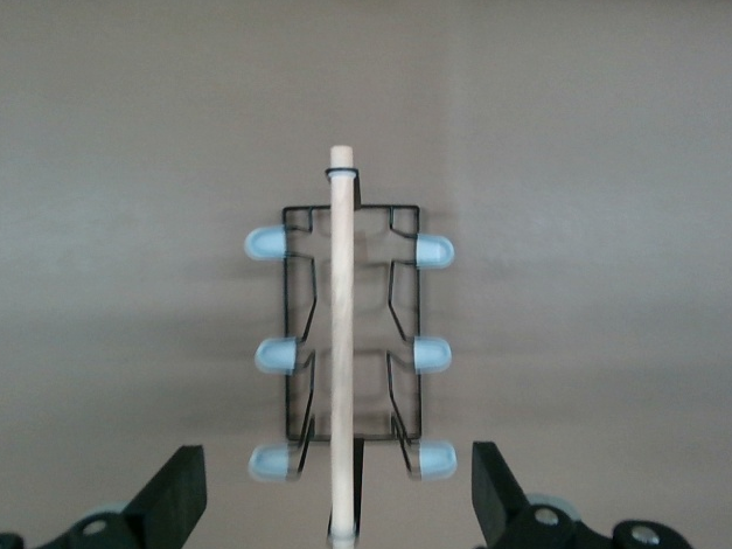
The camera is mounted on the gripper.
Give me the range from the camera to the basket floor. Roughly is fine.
The camera can't see the basket floor from here.
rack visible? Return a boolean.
true
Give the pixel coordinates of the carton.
I don't see any carton in this image.
